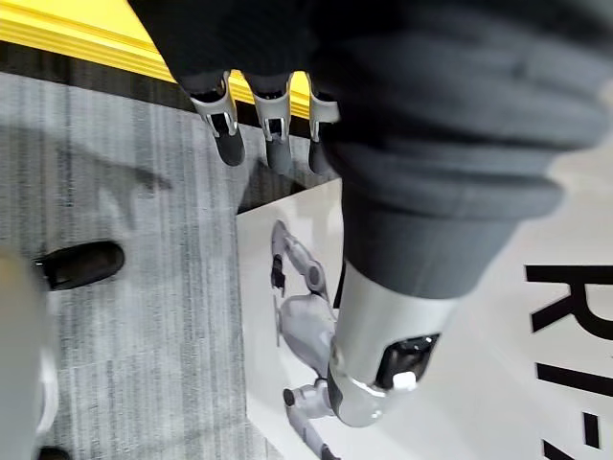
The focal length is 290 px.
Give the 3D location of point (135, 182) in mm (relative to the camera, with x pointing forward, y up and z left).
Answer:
(545, 103, 337)

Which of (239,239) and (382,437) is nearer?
(382,437)

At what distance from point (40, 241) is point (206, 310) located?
292 millimetres

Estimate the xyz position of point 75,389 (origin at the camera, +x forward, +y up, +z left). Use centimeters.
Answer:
(47.5, -25.3, 39.7)

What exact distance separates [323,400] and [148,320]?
0.360 metres

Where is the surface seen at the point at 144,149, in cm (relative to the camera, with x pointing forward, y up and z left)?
(55.6, 17.0, 32.8)

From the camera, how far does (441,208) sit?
0.057 metres

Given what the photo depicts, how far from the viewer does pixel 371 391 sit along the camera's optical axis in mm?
105

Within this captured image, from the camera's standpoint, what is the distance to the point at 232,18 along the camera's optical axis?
0.188 feet

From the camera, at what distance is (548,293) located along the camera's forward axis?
7.78 inches

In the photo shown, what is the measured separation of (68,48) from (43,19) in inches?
1.65

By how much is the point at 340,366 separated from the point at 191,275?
0.545 meters

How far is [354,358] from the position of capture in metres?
0.098

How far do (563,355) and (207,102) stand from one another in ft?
0.864

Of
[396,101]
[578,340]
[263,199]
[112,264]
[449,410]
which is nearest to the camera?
[396,101]

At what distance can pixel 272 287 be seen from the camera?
0.520 meters

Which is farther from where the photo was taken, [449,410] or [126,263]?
[126,263]

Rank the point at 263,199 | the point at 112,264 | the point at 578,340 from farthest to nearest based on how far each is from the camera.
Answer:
1. the point at 263,199
2. the point at 112,264
3. the point at 578,340

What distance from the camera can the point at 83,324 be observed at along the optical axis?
19.17 inches

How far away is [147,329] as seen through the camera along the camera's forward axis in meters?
0.536

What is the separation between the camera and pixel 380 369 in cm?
9.6

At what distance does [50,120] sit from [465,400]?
0.701 metres

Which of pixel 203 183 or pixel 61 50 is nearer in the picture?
pixel 61 50
